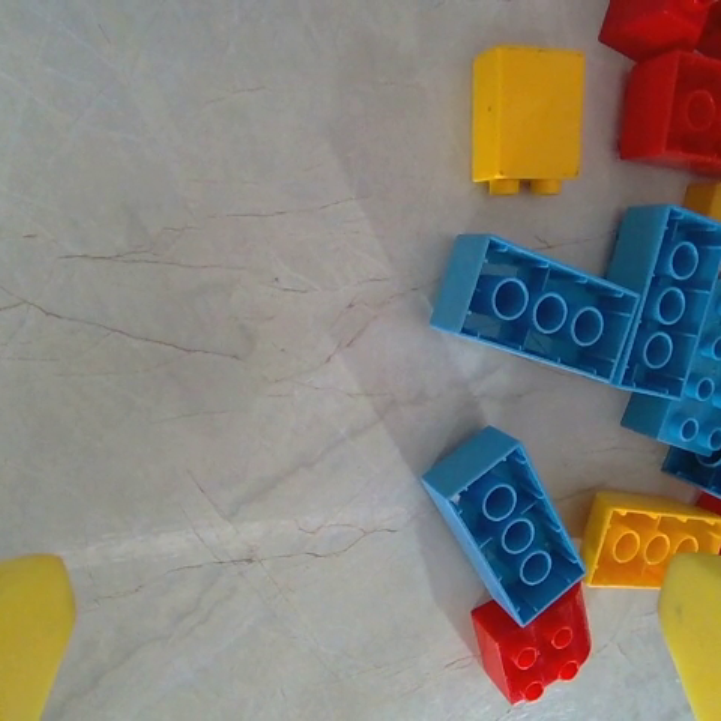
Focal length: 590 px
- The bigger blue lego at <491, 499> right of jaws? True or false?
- True
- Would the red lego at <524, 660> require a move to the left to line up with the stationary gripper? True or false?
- True
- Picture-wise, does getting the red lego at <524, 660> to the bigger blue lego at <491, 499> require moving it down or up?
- Up
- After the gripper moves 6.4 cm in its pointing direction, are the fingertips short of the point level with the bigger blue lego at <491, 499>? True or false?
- True
